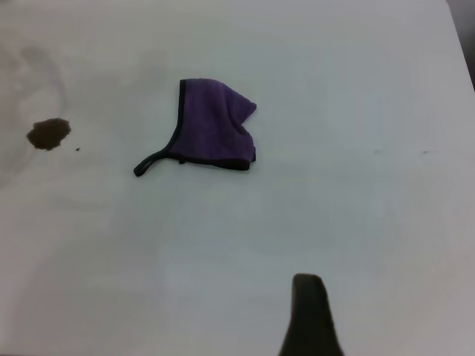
To get to the stain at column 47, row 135 in this view, which way must the purple rag slide, left or right?
A) right
B) left
Answer: B
Is the stain narrow enough to be grasped by fingers that can open only to 67 mm?
A) No
B) Yes
Answer: B
